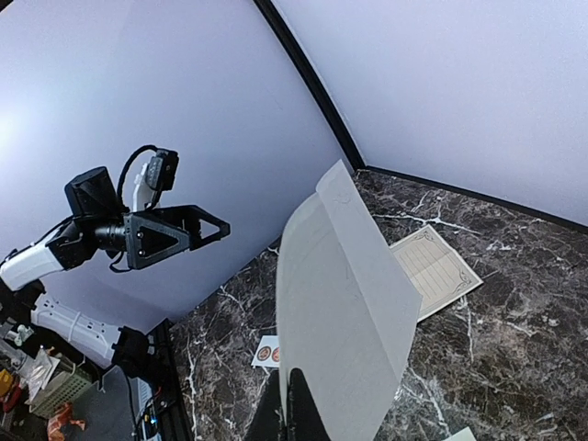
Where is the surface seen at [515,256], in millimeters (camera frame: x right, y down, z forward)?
(365, 56, 405)

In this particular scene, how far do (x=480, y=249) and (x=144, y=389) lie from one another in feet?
2.518

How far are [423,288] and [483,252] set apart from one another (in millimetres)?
122

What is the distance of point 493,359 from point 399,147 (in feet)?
1.764

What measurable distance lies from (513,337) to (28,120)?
3.299 feet

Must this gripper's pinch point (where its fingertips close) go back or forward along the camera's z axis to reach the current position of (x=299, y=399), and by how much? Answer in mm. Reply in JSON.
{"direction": "back", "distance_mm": 20}

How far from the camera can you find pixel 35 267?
41.4 centimetres

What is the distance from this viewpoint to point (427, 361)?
376 mm

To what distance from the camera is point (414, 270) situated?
506 mm

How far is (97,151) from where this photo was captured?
2.089ft

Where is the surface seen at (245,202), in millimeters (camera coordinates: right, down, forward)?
(-105, -50, 831)

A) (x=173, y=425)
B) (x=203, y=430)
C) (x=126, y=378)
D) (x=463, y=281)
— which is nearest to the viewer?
(x=463, y=281)

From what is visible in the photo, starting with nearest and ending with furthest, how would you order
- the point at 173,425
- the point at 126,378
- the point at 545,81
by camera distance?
the point at 545,81 → the point at 173,425 → the point at 126,378

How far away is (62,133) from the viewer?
587 millimetres

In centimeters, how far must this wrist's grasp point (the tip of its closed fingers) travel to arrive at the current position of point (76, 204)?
42.1

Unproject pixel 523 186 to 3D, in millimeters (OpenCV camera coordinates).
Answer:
(428, -62, 454)

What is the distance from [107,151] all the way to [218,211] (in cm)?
32.1

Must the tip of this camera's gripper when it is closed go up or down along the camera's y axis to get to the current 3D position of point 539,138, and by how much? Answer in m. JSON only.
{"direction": "up", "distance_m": 0.180}

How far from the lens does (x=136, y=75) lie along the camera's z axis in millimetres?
627

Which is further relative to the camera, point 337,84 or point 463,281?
point 337,84

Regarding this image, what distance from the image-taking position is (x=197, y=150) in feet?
2.430

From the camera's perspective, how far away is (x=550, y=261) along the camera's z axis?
358mm

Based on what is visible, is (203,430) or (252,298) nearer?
(203,430)

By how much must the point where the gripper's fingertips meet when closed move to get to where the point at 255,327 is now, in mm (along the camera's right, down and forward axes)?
(-60, 164, 522)

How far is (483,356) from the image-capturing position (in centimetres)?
33.1

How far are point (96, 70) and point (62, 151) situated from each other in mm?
203

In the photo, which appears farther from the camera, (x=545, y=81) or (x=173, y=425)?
(x=173, y=425)
